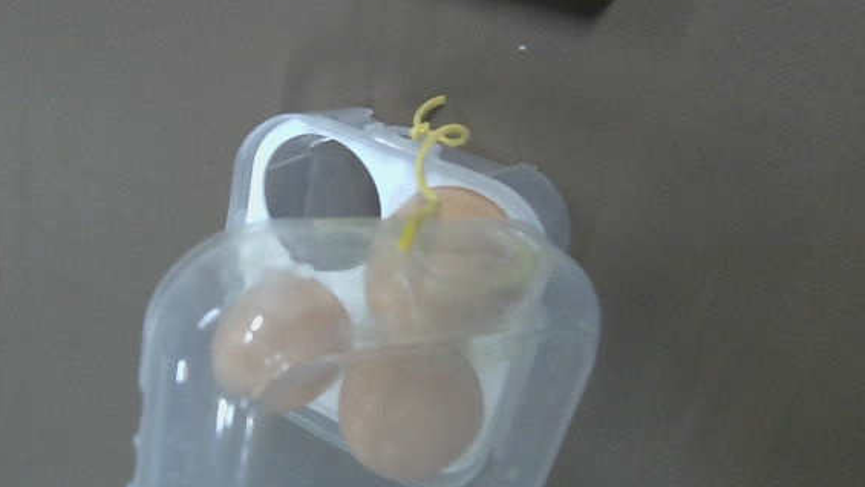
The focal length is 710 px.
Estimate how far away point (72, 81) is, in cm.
30.0
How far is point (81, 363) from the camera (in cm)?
34.8
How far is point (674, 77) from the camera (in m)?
0.190
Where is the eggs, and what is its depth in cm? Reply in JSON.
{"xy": [411, 409], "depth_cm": 19.6}
